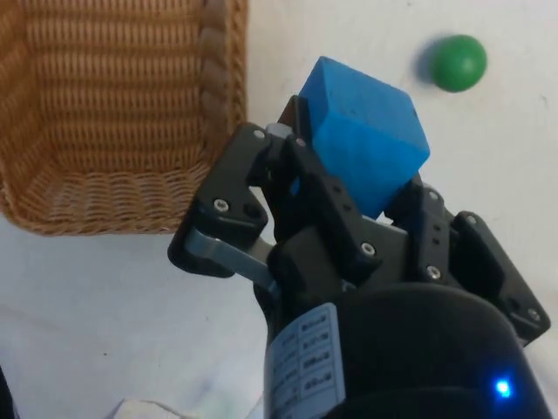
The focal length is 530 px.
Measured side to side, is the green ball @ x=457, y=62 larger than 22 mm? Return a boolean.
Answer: true
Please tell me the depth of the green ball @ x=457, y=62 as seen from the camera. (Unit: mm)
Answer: It's roughly 400 mm from the lens.
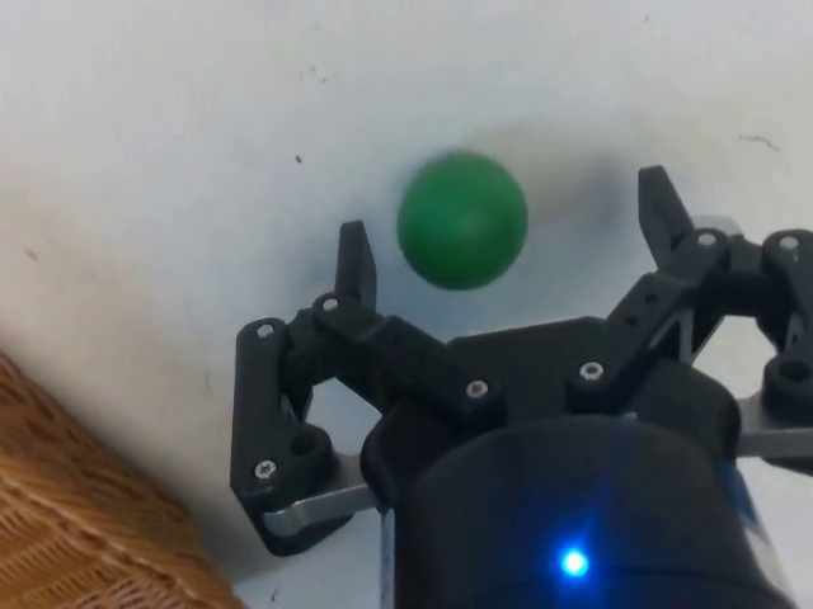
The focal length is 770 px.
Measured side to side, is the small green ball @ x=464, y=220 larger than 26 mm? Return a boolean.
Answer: true
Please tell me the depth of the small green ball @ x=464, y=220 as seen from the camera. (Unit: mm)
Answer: It's roughly 232 mm from the lens.
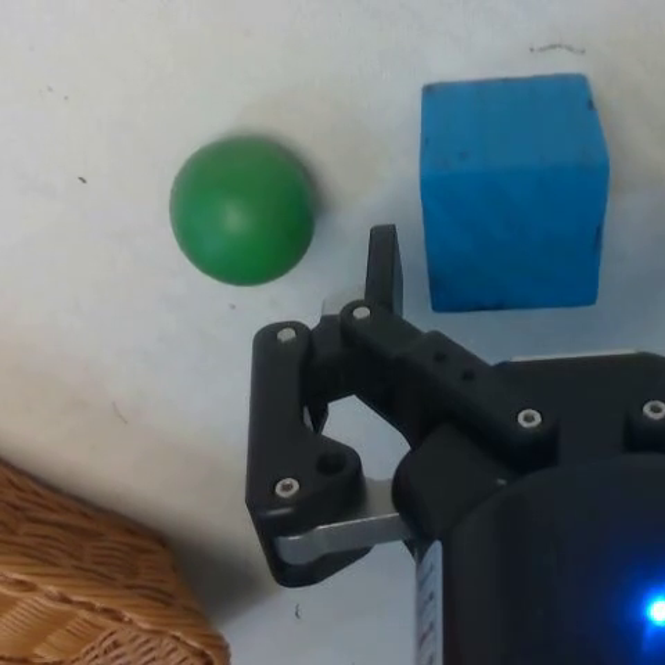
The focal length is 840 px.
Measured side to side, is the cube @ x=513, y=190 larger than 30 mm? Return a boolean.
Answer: true
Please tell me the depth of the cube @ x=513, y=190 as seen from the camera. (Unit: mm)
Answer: It's roughly 220 mm from the lens.
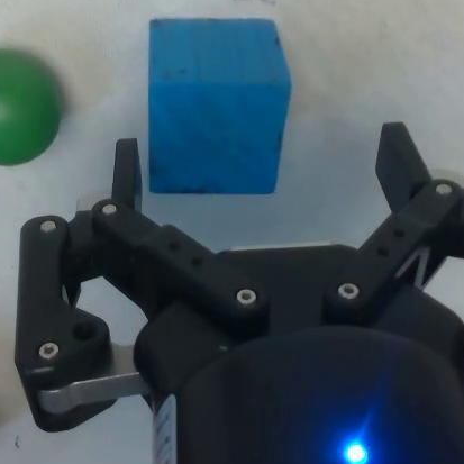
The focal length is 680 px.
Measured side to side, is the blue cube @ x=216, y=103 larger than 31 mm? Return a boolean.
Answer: true
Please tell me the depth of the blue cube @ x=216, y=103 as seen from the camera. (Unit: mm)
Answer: It's roughly 237 mm from the lens.
